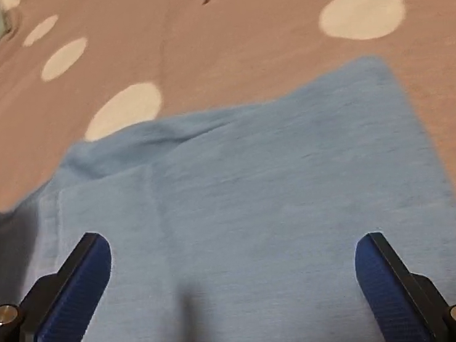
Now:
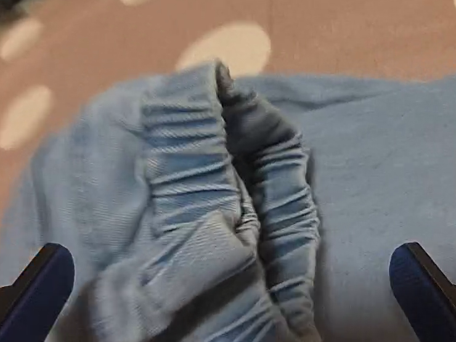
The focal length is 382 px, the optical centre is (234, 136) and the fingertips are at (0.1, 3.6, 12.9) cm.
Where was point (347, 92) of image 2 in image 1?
[215, 122]
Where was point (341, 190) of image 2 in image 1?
[210, 205]
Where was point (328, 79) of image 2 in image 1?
[202, 114]
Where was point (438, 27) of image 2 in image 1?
[305, 49]
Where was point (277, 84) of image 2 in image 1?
[158, 127]
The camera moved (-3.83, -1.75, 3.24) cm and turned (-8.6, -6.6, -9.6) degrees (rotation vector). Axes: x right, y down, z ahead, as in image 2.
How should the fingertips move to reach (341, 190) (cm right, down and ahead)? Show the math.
In image 1: (210, 205)
Lens distortion: small
With the camera's turn undone = (210, 205) rotated by (8.6, 6.6, 9.6) degrees = (248, 146)
Disparity in x = 248 - 341 = -93 px
Pixels from centre = 248 - 234 = 14 px
Depth = (focal length * move right - pixels from centre * move ahead) / disparity = (382 * (-3.83) - 14 * 3.24) / (-93) = (-1463.06 - 45.36) / (-93) = -1508.42 / (-93) = 16.2 cm
Right of the camera ≈ 4.7 cm
Down from the camera ≈ 2.4 cm
Offset = (right, down, depth) - fingertips = (4.7, 2.4, 16.2) - (0.1, 3.6, 12.9) = (4.6, -1.2, 3.3) cm
Between the fingers? no
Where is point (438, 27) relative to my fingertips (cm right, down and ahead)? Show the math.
In image 1: (305, 49)
Lens distortion: too large to triangulate
Depth by eye ≈ 20.2 cm
Right of the camera ≈ 12.4 cm
Down from the camera ≈ -6.6 cm
Offset = (right, down, depth) - fingertips = (12.4, -6.6, 20.2) - (0.1, 3.6, 12.9) = (12.3, -10.2, 7.3) cm
Between the fingers? no
